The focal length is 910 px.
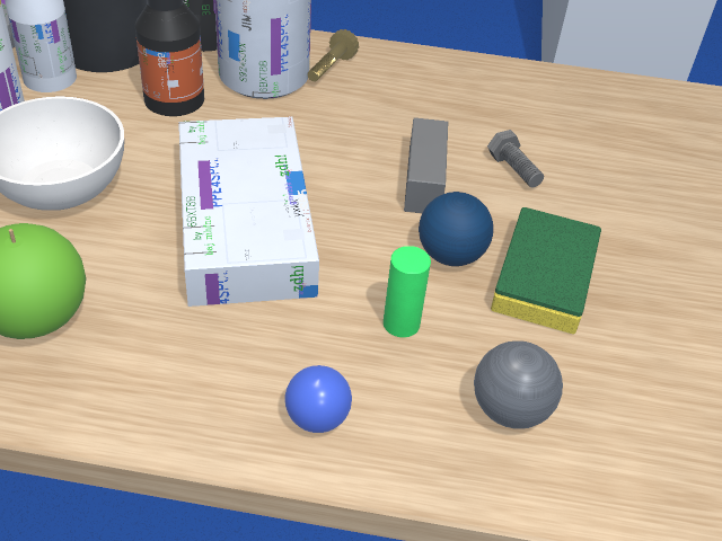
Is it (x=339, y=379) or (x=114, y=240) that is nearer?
(x=339, y=379)

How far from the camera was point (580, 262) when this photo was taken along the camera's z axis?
68.3 centimetres

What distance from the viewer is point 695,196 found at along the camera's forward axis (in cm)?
78.8

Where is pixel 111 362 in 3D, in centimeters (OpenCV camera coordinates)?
(-17.0, 6.3, 61.9)

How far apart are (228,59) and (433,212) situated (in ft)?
0.89

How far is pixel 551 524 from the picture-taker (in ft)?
1.82

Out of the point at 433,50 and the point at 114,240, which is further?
the point at 433,50

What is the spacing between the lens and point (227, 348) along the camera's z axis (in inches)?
24.98

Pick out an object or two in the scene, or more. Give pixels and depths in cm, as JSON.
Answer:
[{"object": "ball", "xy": [456, 229], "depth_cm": 66.7}, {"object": "bowl", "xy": [51, 151], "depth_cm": 75.7}, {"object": "box", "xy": [245, 212], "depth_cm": 67.7}]

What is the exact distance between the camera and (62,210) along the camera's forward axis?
723 mm

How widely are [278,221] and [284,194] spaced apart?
31 mm

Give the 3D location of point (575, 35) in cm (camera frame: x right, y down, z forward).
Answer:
(43.3, -47.4, 184.3)

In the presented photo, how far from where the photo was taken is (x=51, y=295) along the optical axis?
590mm

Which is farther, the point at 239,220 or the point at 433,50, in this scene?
the point at 433,50

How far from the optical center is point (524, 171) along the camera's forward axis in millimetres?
771

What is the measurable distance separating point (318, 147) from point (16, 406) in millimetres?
345

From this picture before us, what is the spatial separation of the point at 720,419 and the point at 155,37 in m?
0.53

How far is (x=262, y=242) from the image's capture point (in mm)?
655
